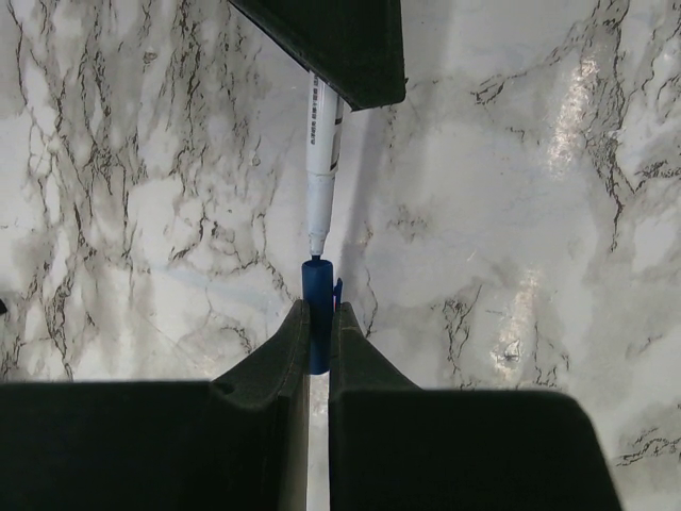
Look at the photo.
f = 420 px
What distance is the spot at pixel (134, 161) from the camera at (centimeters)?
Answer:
19.8 centimeters.
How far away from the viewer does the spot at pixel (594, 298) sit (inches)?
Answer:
6.6 inches.
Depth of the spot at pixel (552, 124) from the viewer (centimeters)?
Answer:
16.3 centimeters.
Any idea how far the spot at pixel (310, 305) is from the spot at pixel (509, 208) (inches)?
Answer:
3.6 inches.
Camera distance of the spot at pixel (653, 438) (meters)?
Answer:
0.171 meters.
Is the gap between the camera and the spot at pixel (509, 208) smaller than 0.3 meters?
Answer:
Yep.
